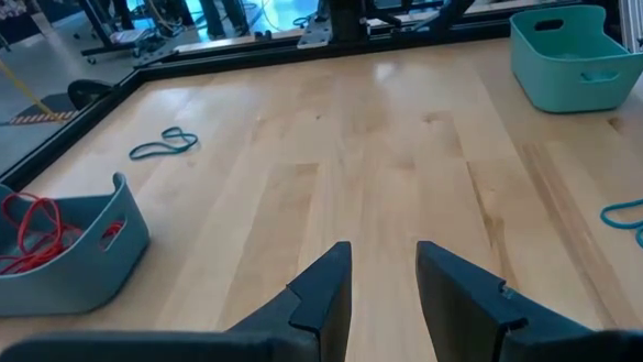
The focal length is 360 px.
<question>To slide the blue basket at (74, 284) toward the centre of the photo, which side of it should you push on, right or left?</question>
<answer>left</answer>
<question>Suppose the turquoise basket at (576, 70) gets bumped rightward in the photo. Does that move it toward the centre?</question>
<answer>no</answer>
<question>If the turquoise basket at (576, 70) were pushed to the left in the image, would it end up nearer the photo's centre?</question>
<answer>yes</answer>
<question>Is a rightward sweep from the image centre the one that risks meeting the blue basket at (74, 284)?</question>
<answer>no</answer>
